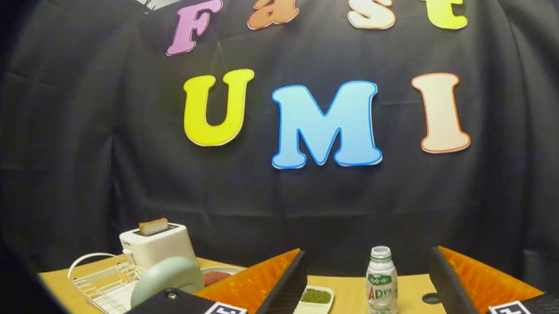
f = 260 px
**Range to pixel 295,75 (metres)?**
Approximately 0.828 m.

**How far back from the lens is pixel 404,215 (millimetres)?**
Roughly 685 mm.

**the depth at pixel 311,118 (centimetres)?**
80.0 cm or so.

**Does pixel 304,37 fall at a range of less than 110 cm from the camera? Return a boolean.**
True

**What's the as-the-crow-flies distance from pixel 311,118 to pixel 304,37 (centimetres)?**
Just about 35.4 cm.

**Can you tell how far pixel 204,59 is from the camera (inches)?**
The camera is 37.4 in from pixel 204,59.

